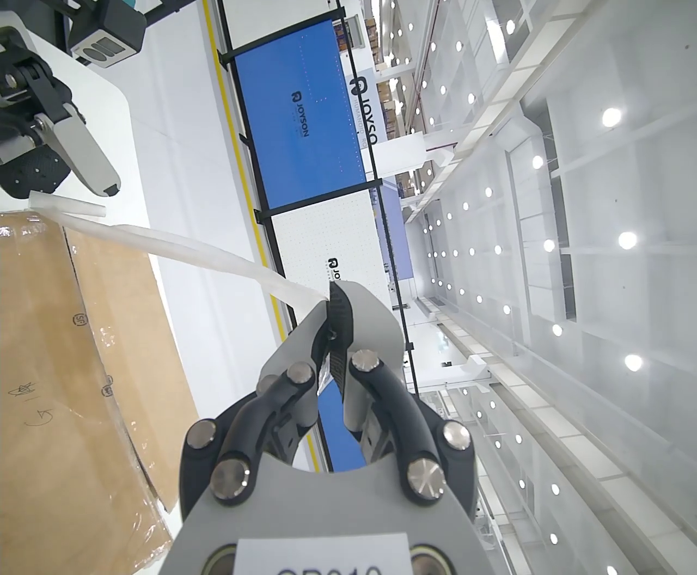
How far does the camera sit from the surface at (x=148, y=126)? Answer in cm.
approx. 136.8 centimetres
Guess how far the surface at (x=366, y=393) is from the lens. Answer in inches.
approx. 3.1 inches
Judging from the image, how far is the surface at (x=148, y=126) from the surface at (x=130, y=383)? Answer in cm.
approx. 166.6 centimetres
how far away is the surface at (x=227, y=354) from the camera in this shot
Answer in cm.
approx. 167.4 centimetres
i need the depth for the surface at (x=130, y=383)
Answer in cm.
approx. 28.2 centimetres
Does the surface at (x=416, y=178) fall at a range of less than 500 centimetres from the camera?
no
